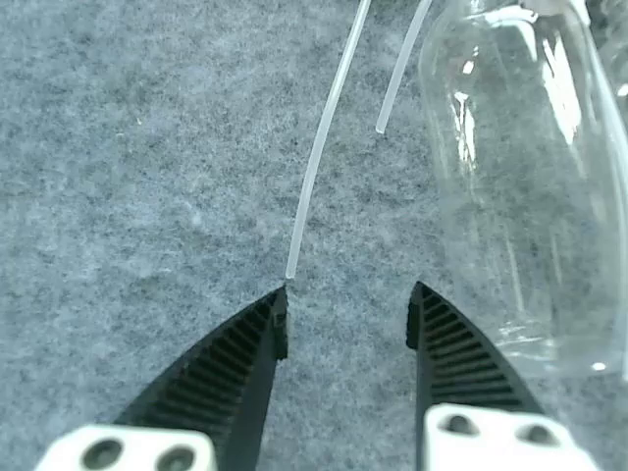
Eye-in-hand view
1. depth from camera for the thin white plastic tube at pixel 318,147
13.9 centimeters
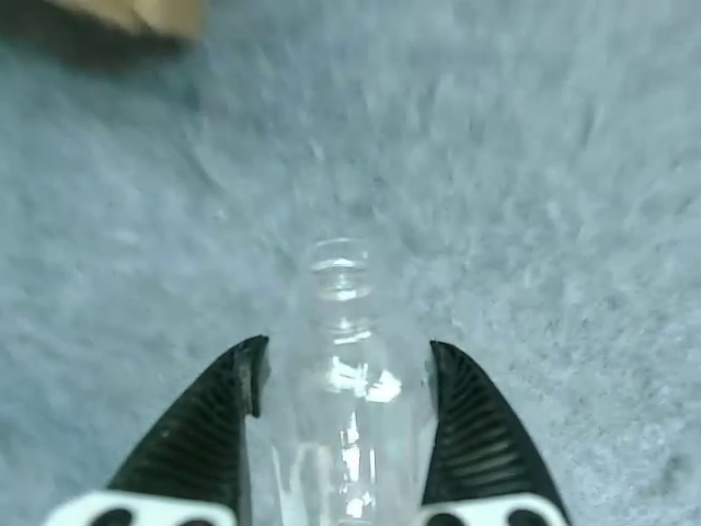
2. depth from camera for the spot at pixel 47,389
19.7 centimeters
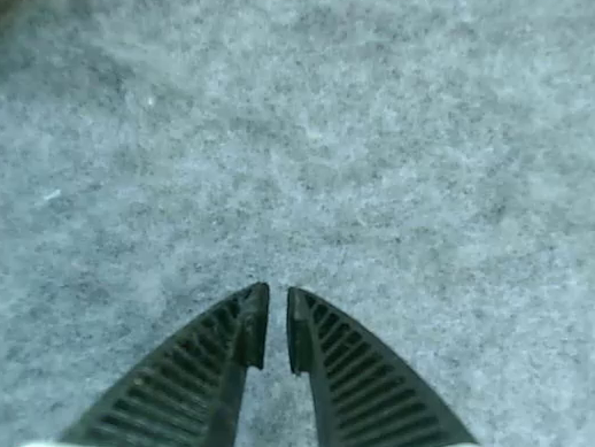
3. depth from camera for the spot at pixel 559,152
13.6 centimeters
